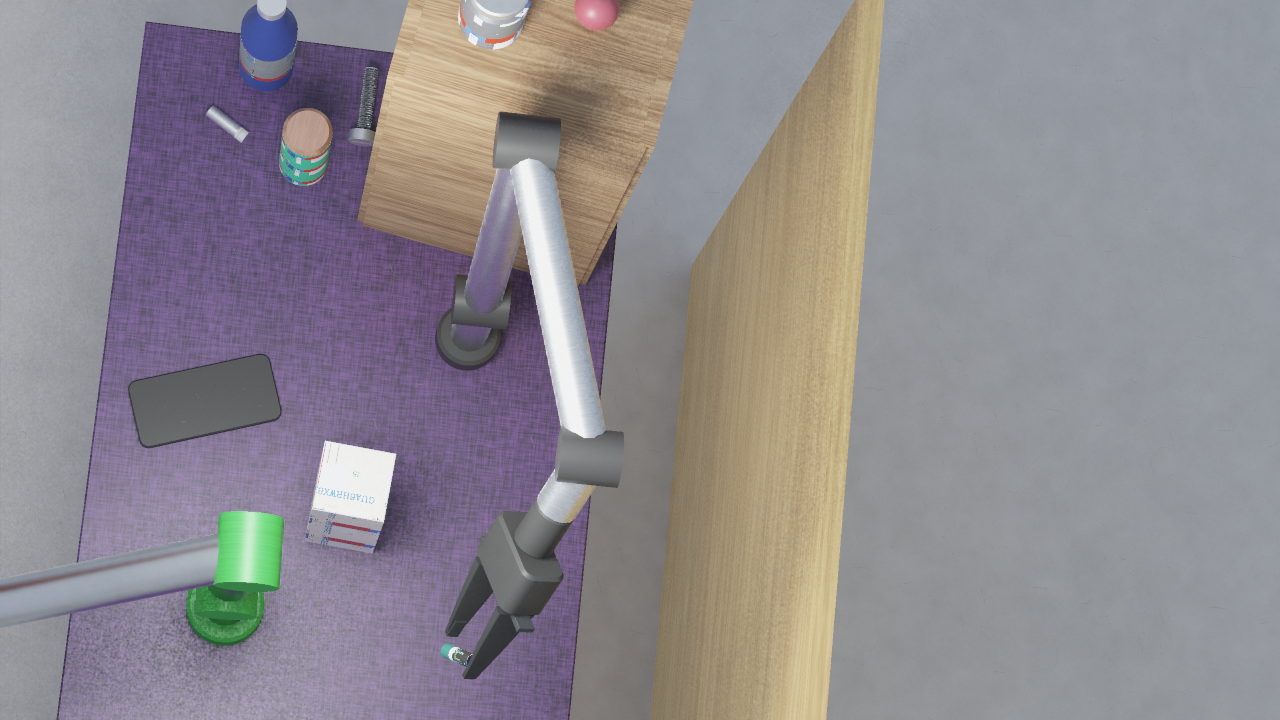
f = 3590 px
Along the camera's viewing axis, the can at (305, 146) is 3.80 metres out.
The distance from the camera to the bottle at (267, 45) comes out to 3.79 metres.
The depth of the spot at pixel (271, 421) is 3.86 metres.
The distance from the can at (305, 146) to the spot at pixel (509, 66) is 0.48 metres.
From where the picture was taken, the box at (350, 497) is about 3.65 metres away.
The depth at the spot at pixel (497, 482) is 3.88 metres.
The spot at pixel (195, 419) is at a depth of 3.85 metres.
In this image, the depth of the phone at (204, 400) is roughly 3.85 metres.
